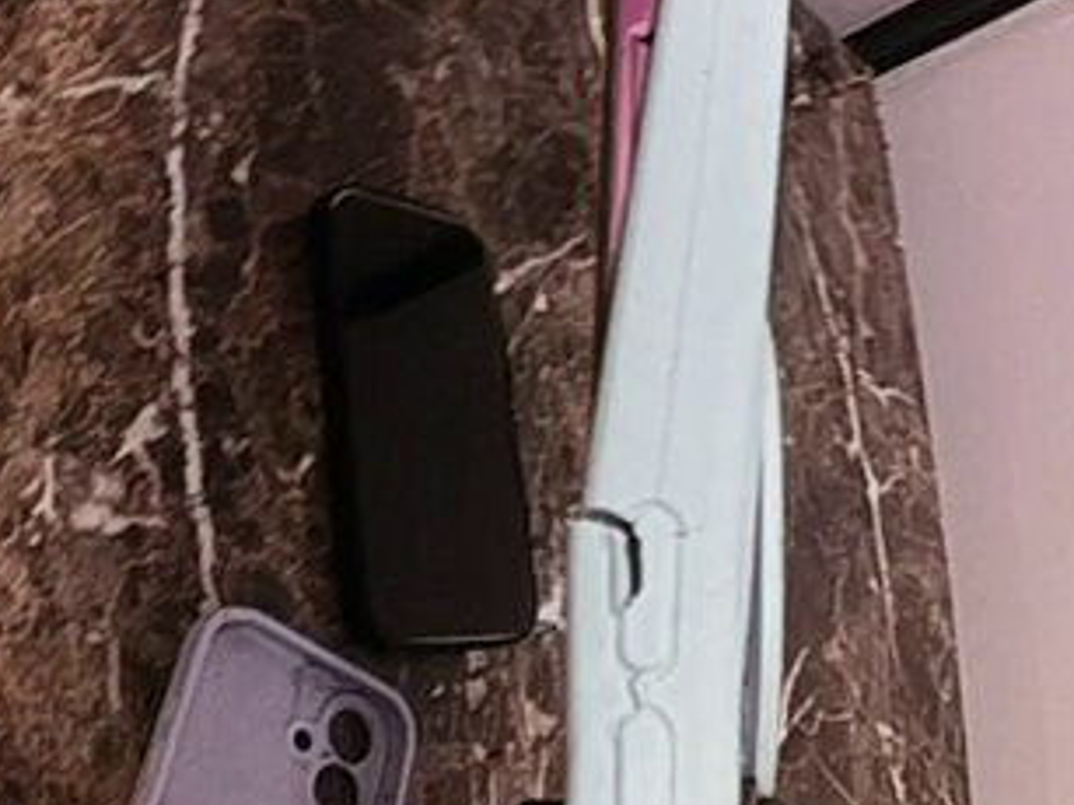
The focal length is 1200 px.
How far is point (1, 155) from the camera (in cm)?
29.4
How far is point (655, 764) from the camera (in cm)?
7.4
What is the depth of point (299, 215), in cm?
38.0
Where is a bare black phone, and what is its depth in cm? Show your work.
Pixel: (418, 404)
Edge pixels: (396, 199), (444, 645)
Apparent span = √((444 - 396)² + (645 - 199)²) = 449 px
Actual span ≈ 14.8 cm
Depth = focal length · actual span / apparent span = 1200 · 14.8 / 449 = 39.6 cm
